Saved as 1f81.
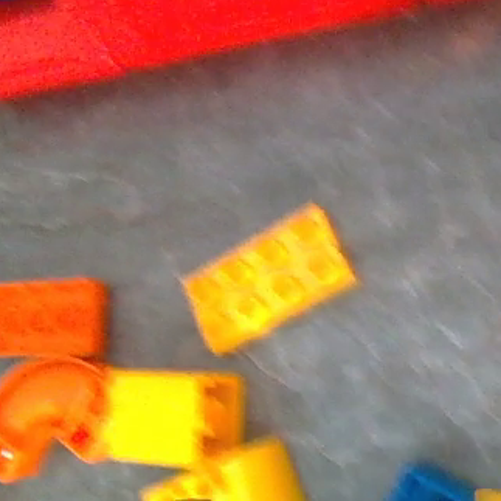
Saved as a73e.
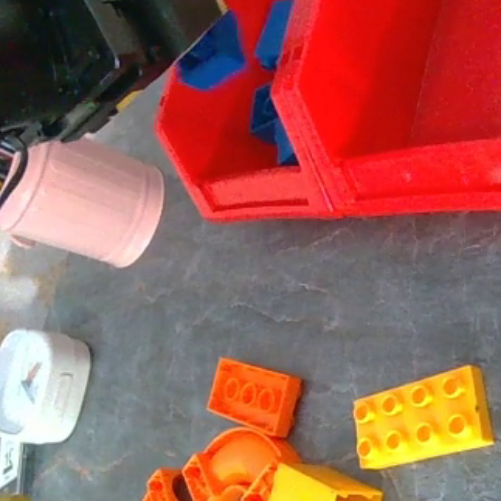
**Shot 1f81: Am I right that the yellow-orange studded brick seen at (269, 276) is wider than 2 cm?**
Yes

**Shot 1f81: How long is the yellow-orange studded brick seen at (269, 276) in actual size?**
Approx. 6.6 cm

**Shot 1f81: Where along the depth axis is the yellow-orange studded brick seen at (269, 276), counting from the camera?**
Approx. 23.0 cm

